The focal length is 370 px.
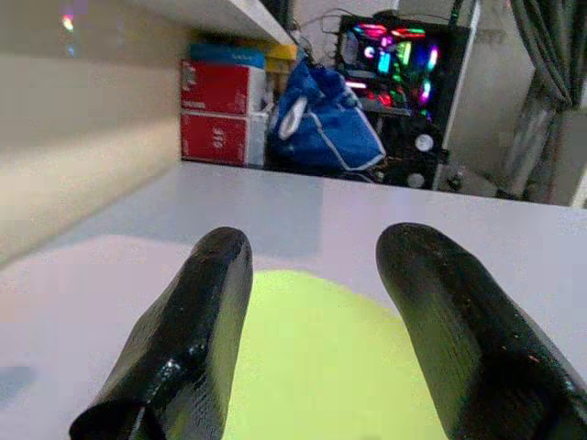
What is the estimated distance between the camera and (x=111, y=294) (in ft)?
1.077

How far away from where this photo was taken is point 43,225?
0.460m

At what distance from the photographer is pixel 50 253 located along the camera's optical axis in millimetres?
389

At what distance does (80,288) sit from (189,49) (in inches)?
26.93

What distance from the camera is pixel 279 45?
0.931 m

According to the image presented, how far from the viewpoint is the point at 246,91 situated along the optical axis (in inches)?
31.99

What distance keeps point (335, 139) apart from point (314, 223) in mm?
404

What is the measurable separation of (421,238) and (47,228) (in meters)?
0.509

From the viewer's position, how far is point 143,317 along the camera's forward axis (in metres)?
0.066

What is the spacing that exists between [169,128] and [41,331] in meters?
0.591

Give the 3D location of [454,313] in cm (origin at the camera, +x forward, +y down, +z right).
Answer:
(6.7, 1.7, 2.9)

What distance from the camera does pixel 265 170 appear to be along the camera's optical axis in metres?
0.870

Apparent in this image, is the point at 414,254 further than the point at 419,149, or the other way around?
the point at 419,149

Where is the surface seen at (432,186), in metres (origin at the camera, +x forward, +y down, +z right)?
(1.095, -0.088, 0.406)

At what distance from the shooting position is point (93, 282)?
343mm

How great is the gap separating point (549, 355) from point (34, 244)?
52.6 cm

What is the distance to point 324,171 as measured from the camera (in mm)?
899

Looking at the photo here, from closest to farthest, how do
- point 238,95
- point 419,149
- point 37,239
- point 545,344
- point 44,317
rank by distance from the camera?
point 545,344 → point 44,317 → point 37,239 → point 238,95 → point 419,149

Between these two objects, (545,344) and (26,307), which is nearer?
(545,344)

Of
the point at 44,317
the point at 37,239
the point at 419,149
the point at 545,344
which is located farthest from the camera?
the point at 419,149

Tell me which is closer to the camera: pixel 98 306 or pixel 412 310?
pixel 412 310

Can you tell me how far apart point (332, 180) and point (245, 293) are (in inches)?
27.27

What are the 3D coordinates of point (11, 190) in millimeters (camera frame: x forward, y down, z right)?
(407, -29, -311)
